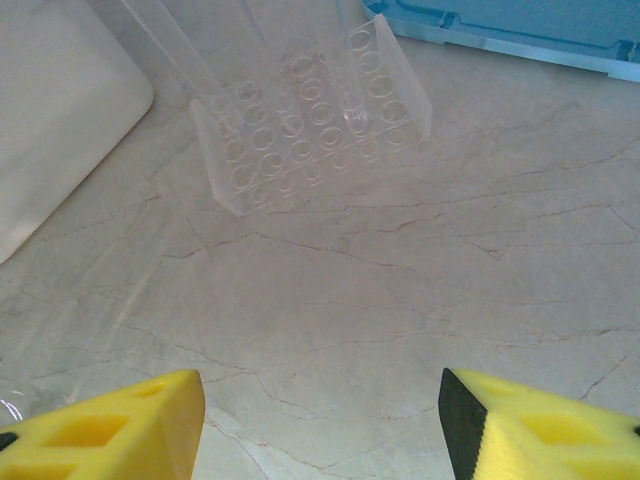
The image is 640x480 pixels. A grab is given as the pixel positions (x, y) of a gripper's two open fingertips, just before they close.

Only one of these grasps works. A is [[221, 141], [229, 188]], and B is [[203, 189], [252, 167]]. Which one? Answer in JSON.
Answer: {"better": "B", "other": "too_narrow"}

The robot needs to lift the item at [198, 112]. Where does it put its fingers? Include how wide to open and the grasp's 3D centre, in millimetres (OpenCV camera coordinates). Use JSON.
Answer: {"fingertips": [[202, 168], [245, 150]], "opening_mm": 32, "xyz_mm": [-62, -56, 266]}

